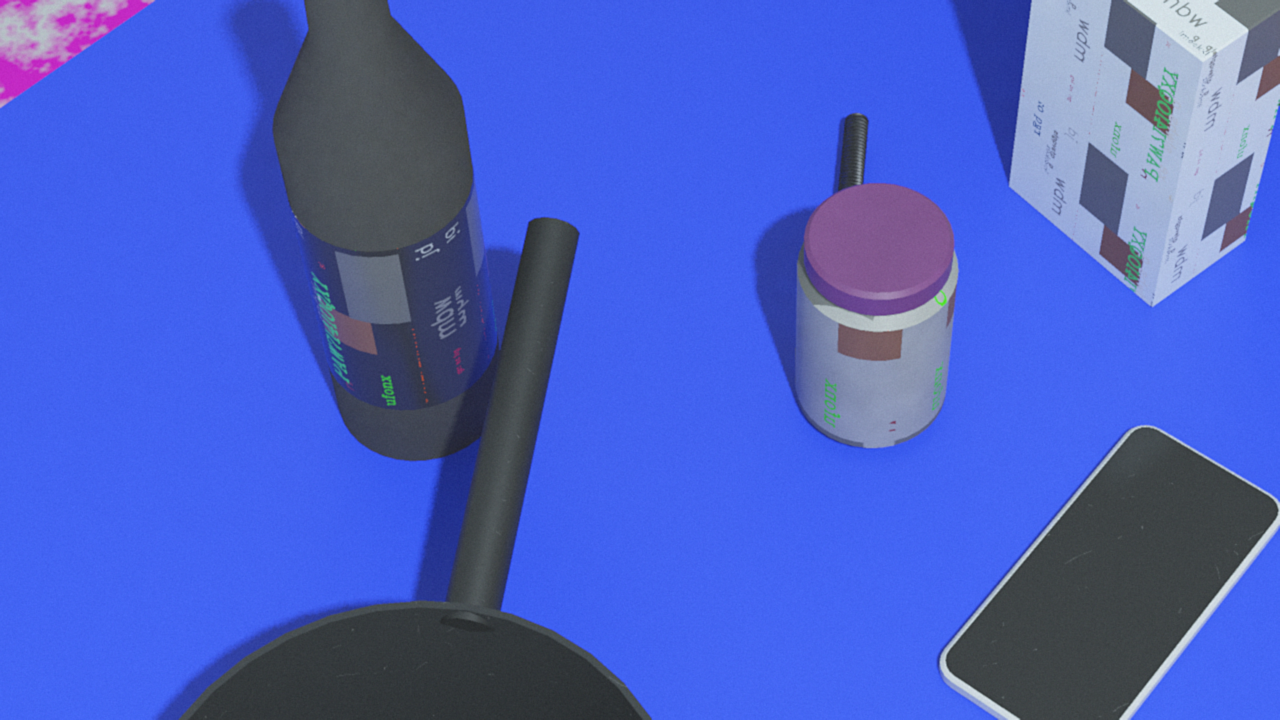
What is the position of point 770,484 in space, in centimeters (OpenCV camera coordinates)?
(5.7, 5.5, 109.2)

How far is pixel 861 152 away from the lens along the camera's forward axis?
3.876 feet

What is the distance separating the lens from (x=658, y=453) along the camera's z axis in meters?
1.10

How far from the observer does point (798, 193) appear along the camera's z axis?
3.899 ft

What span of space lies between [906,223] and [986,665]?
186mm

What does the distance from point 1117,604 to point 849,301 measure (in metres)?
0.17

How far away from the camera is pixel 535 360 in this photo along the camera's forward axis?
38.28 inches

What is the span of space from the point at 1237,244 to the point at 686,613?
321 millimetres

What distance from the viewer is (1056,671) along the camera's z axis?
40.24 inches

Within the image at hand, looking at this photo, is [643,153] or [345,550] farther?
[643,153]

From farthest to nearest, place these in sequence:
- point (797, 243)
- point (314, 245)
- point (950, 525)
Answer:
point (797, 243) → point (950, 525) → point (314, 245)

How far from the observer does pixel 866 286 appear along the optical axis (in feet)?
3.32

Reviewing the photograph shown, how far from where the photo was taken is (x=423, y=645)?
3.118 feet

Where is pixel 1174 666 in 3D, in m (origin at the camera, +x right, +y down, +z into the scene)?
(0.222, 0.127, 1.031)

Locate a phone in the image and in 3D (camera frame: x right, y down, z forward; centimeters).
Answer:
(1113, 586), at (19.9, 9.5, 104.5)

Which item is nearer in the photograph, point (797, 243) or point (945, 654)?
point (945, 654)

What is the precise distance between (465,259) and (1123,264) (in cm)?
31.7

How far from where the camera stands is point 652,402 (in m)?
1.12
